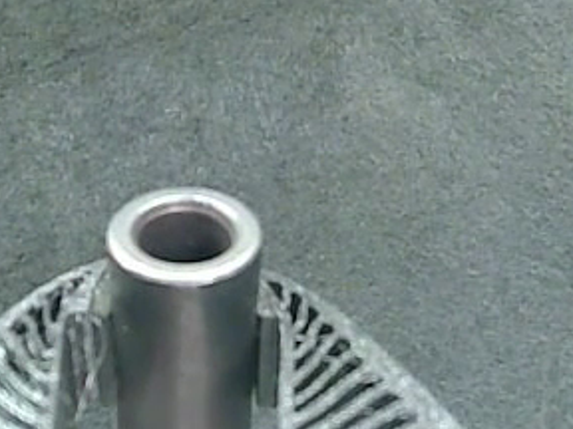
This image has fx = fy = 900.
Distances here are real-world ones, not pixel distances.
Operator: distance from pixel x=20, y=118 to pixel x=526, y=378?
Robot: 124 mm
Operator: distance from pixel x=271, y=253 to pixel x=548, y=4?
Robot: 86 mm
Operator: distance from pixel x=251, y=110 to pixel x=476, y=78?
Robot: 50 mm
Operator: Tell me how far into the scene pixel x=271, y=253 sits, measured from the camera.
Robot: 192 mm
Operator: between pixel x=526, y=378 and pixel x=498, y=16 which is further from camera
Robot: pixel x=498, y=16
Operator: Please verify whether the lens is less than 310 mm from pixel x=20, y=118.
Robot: yep
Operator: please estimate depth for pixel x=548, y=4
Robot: 210 mm
